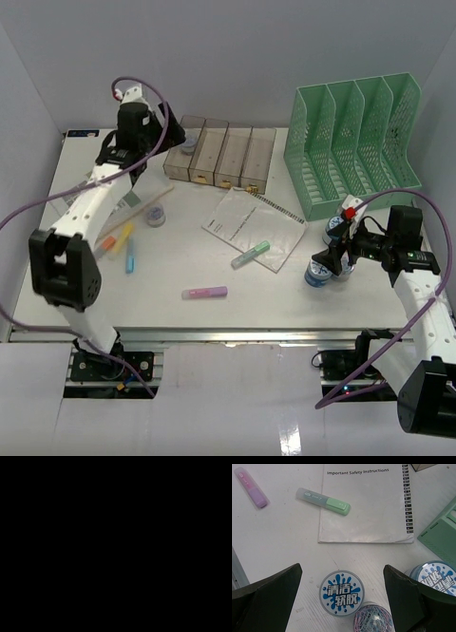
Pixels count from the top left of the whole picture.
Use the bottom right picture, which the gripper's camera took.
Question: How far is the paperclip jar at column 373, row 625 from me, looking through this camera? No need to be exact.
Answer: Approx. 22 cm

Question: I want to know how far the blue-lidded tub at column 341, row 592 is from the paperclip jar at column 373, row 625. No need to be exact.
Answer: Approx. 7 cm

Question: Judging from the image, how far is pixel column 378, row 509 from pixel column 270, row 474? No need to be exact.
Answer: Approx. 26 cm

